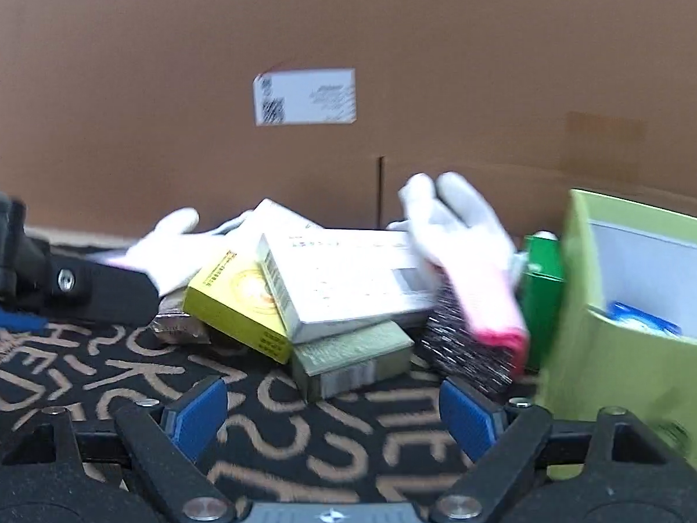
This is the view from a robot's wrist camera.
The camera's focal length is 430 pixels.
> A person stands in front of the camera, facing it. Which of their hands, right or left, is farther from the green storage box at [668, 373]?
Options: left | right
right
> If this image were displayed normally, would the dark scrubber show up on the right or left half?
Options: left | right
right
